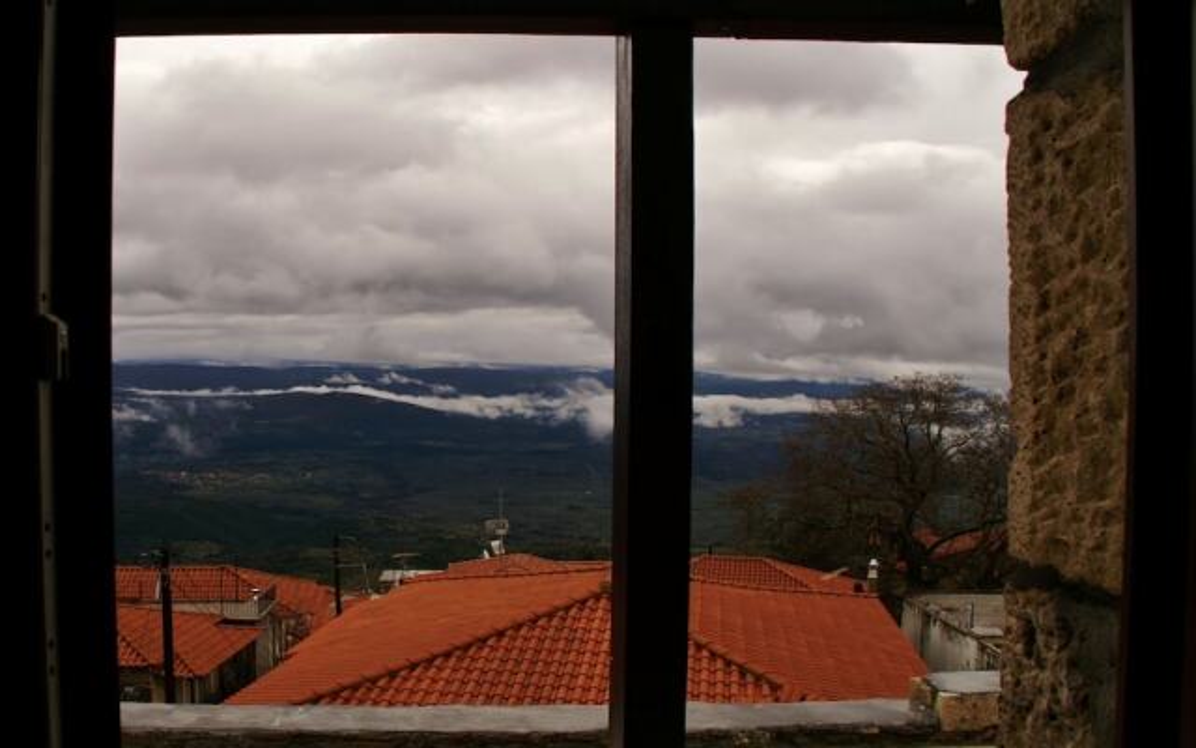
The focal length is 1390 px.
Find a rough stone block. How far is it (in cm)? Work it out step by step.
Pixel: (1069, 330)
Edges: (1069, 90), (1069, 576)
Span in the image = 576 − 90 = 486 px
Real span ≈ 58.0 cm
Depth = focal length × real span ÷ span in the image = 1390 × 58.0 ÷ 486 = 165.9 cm
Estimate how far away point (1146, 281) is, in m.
1.601
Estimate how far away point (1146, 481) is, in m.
1.601
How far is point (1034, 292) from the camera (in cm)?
167.1
